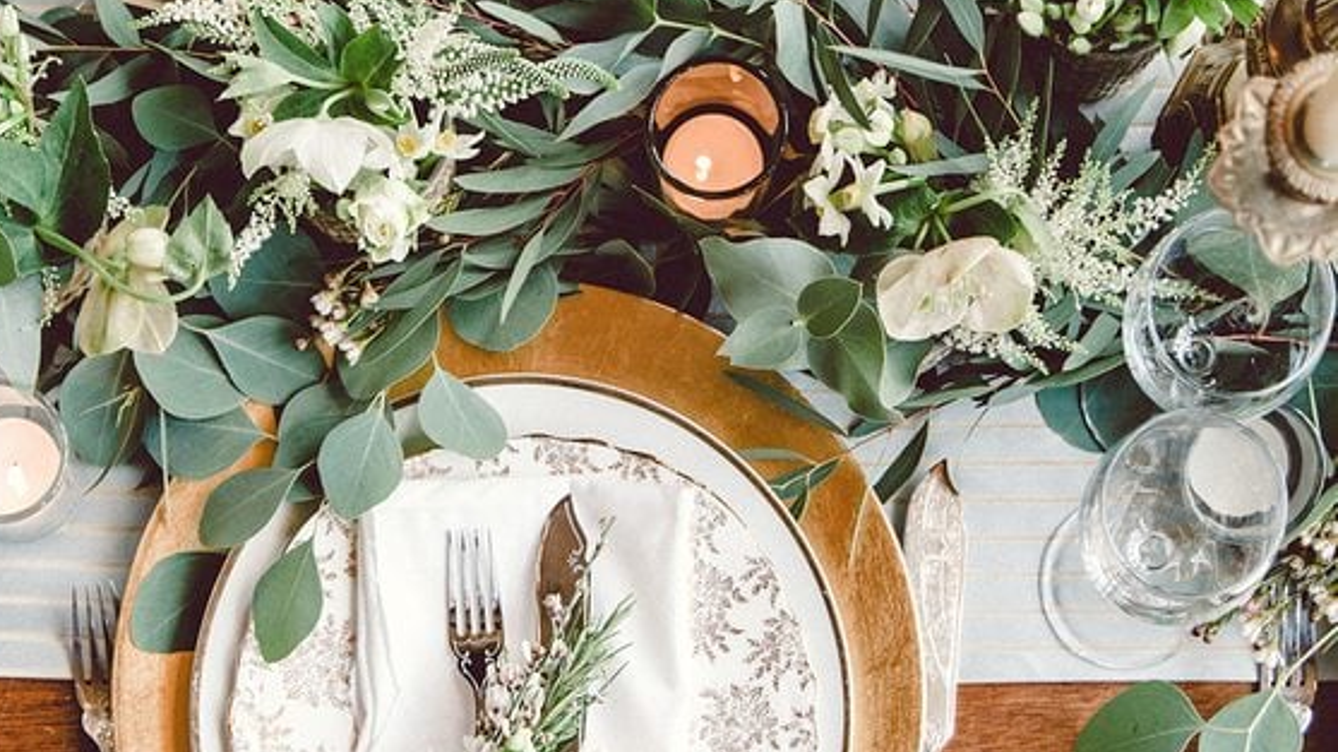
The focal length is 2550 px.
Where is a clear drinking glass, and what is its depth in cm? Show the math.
Pixel: (1233, 337)
Endpoints: (1168, 236), (1324, 481)
Apparent span = √((1324 − 1168)² + (481 − 236)²) = 290 px
Actual span ≈ 11.1 cm
Distance = focal length × actual span ÷ apparent span = 2550 × 11.1 ÷ 290 = 97.6 cm
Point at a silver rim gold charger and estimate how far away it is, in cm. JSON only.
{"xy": [829, 544], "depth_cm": 101.7}
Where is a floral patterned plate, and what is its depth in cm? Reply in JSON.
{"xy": [731, 695], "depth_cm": 101.9}
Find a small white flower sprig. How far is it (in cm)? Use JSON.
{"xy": [532, 733], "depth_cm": 100.0}
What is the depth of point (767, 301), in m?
0.957
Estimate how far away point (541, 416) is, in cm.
103.4
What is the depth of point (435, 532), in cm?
103.3
